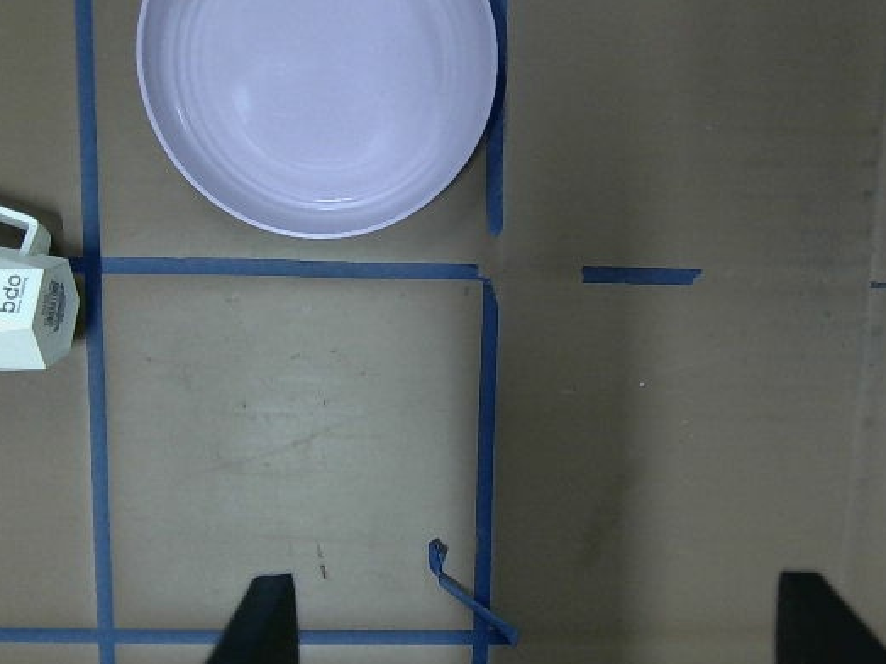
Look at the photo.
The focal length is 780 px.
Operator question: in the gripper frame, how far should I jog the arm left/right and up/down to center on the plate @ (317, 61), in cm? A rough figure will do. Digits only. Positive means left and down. [11, -16]
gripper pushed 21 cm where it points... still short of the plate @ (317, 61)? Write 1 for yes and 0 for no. 1
